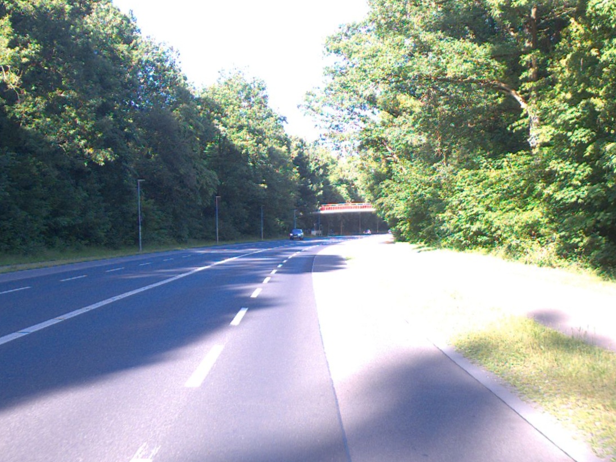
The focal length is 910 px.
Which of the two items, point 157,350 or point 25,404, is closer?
point 25,404

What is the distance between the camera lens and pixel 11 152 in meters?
50.4

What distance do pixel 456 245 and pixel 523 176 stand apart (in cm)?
1830

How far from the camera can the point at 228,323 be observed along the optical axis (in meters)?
15.2

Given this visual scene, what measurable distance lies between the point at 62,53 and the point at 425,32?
1848 centimetres

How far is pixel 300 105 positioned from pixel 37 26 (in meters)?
34.7

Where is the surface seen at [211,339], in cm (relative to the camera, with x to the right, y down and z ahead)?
(-139, 149, 1306)

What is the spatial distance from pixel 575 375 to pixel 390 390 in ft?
6.77

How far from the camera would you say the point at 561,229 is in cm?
3432

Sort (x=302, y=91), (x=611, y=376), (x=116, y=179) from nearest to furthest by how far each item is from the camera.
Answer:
(x=611, y=376) < (x=116, y=179) < (x=302, y=91)

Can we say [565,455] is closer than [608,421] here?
Yes

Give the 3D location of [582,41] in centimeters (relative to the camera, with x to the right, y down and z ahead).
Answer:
(781, -514, 2573)

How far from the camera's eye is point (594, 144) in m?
27.6

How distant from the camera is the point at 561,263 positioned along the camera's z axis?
32081 mm

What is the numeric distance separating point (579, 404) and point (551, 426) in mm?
954

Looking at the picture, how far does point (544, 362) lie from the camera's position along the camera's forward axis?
1052 cm

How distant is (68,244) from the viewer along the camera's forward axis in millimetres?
58456

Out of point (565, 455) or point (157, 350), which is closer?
point (565, 455)

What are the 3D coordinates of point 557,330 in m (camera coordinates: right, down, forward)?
(3.52, 1.34, 12.81)

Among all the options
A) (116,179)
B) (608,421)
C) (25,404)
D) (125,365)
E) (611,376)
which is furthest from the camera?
(116,179)

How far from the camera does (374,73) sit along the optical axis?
40.1 metres

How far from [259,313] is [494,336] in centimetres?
530

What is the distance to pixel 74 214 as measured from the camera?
60295 millimetres
